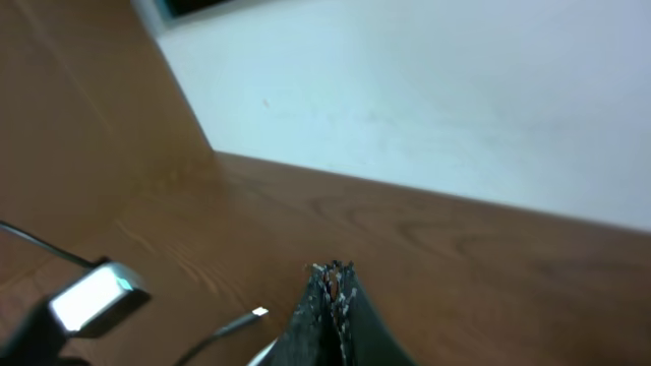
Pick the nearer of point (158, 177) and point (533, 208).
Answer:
Point (533, 208) is nearer.
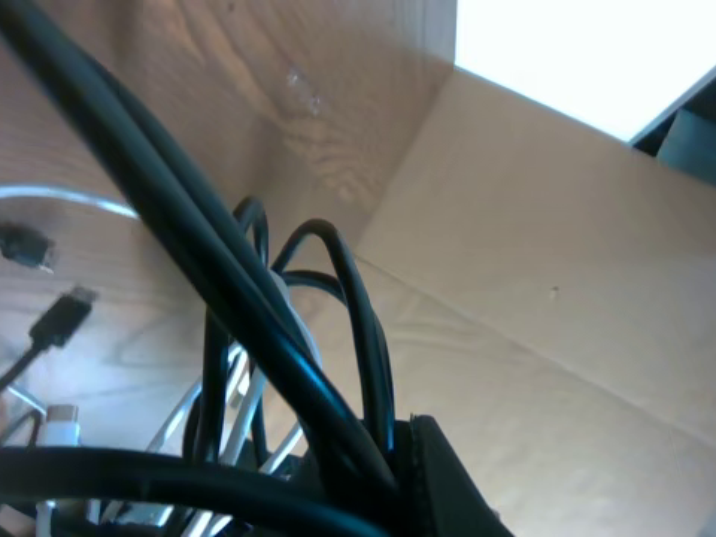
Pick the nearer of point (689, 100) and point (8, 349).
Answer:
Point (8, 349) is nearer.
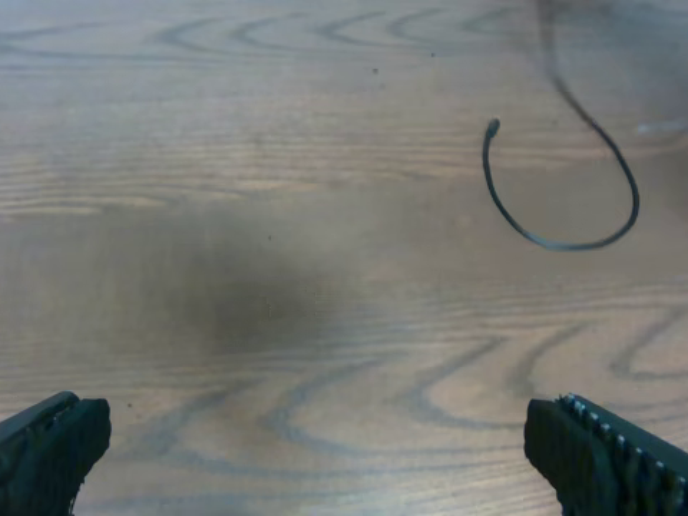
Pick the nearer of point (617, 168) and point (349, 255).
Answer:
Point (349, 255) is nearer.
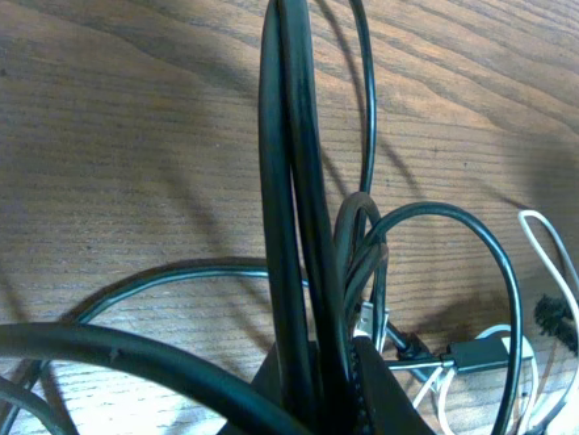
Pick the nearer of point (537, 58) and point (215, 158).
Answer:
Point (215, 158) is nearer.
